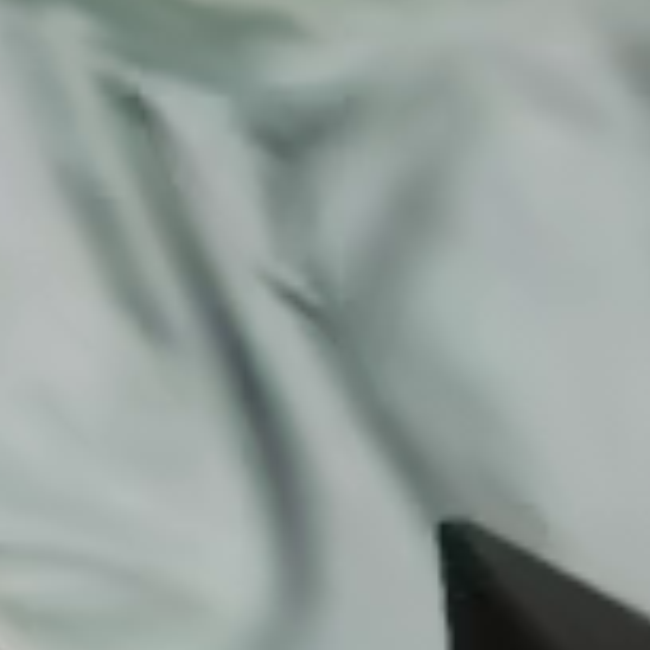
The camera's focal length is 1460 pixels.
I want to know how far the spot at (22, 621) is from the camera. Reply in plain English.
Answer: The distance between the lens and the spot at (22, 621) is 39.6 centimeters.
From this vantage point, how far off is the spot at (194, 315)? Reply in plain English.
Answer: The estimated depth of the spot at (194, 315) from the camera is 35.8 centimeters.
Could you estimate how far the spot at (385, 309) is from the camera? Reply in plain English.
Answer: In this image, the depth of the spot at (385, 309) is roughly 33.9 centimeters.
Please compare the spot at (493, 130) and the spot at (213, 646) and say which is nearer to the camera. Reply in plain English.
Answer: Of the two, the spot at (493, 130) and the spot at (213, 646), the one nearest the camera is the spot at (493, 130).
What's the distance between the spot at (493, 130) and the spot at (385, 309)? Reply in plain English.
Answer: The straight-line distance between the spot at (493, 130) and the spot at (385, 309) is 4.8 centimeters.
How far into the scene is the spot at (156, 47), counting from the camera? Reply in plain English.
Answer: Seen from the camera, the spot at (156, 47) lies at a depth of 34.6 centimeters.
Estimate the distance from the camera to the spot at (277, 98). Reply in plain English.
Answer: Measured from the camera, the spot at (277, 98) is 33.9 centimeters away.
